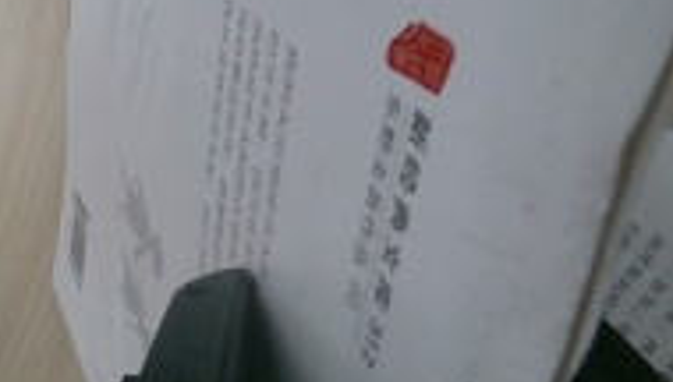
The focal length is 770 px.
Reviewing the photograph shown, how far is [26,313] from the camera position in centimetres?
29.5

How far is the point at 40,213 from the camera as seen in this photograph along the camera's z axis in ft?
1.009

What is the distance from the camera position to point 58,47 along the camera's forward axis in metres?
0.329

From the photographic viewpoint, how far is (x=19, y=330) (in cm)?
29.3

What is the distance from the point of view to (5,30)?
0.338m

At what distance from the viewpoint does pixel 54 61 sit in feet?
1.075

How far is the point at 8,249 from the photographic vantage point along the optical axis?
0.306 m
